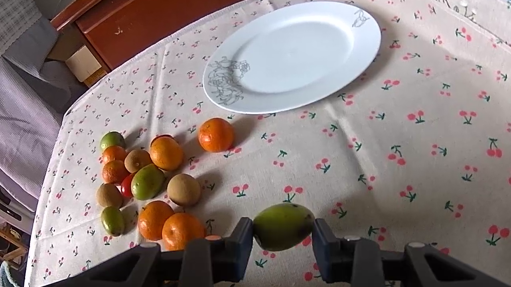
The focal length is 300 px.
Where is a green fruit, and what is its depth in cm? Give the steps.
Position in the image: (282, 226)
Edge pixels: (276, 204), (291, 248)
Apparent span = √((291 − 276)² + (248 − 204)²) = 46 px
Real span ≈ 2.2 cm
Distance from the camera = focal length × real span ÷ apparent span = 300 × 2.2 ÷ 46 = 14.3 cm
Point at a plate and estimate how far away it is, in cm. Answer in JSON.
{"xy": [296, 54], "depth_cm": 31.8}
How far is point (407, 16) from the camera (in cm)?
29.6
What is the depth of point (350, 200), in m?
0.20
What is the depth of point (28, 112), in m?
0.50
